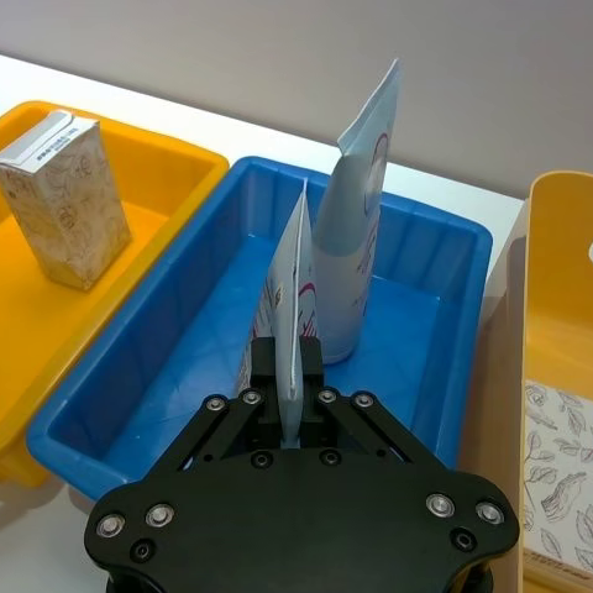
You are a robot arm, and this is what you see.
Set the gripper width for the cream speckled box: how wide is it?
That'd be about 6.5 centimetres.

Need the cream speckled box's length.
It comes to about 10.6 centimetres.

Which one is less deep in the scene, the cream speckled box or the white leaf-patterned pack?
The white leaf-patterned pack.

Work out how far the tall pale-blue tube is from the camera's viewpoint.
I'd estimate 21.7 centimetres.

